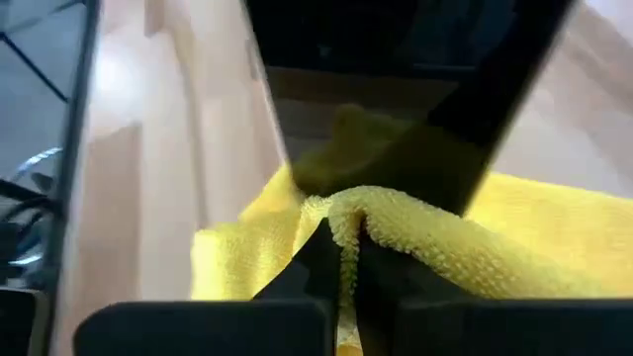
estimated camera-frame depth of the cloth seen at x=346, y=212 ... 8.9 cm
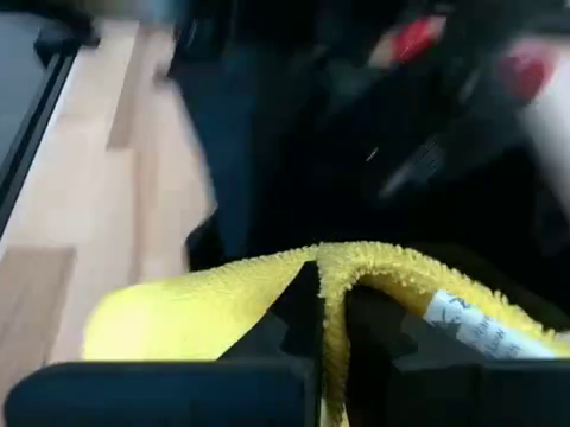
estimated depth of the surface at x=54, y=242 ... 27.1 cm
